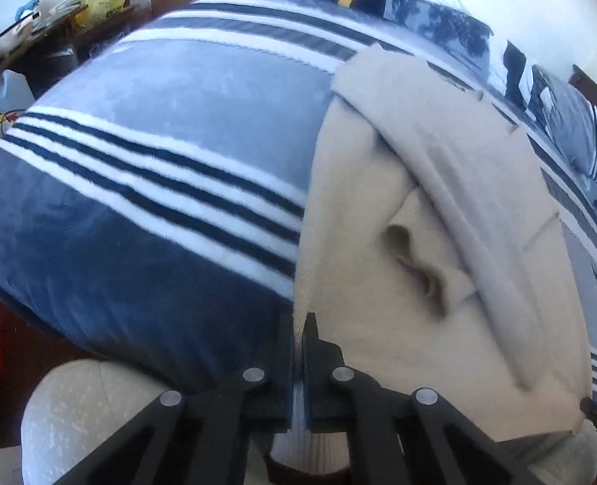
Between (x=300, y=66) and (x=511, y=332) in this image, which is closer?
(x=511, y=332)

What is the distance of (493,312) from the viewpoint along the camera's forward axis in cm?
17.4

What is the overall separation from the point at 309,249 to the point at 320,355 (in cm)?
8.0

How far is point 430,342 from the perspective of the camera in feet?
0.530

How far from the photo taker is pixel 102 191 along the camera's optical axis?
0.166m

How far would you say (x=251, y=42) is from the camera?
337 millimetres

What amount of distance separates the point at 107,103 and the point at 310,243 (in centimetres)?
28.1

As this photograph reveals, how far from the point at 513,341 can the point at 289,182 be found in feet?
0.771

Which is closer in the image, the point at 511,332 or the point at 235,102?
the point at 511,332

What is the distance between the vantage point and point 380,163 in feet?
0.738

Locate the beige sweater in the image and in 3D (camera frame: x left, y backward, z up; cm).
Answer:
(388, 203), at (-7.3, -20.8, 3.2)

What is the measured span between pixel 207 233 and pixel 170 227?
2.7cm

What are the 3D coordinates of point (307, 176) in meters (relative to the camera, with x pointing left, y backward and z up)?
(-0.007, -0.213, 0.053)

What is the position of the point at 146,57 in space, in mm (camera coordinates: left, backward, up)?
(223, -277, 276)

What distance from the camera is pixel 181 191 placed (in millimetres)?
182

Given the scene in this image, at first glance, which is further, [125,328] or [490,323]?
[490,323]

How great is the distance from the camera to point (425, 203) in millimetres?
214

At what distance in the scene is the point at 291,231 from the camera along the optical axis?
18.5 cm

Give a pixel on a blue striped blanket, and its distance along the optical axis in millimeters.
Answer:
(147,176), 182 millimeters
